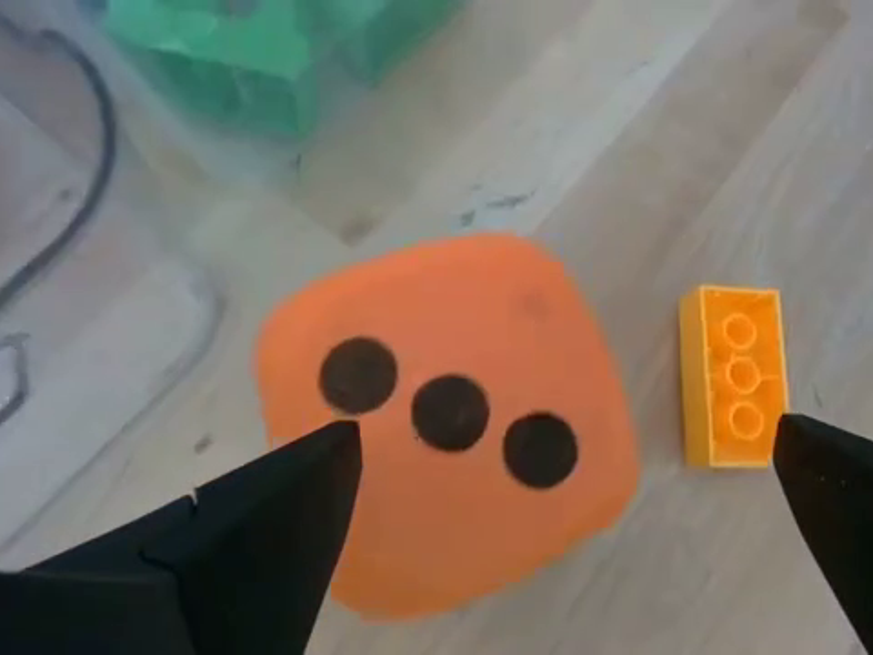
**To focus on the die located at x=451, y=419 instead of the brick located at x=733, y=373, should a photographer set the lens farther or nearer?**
nearer

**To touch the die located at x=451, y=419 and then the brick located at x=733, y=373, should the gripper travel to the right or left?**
right

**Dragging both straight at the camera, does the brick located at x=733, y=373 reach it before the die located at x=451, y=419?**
no

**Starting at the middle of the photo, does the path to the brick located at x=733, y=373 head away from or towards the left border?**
away from

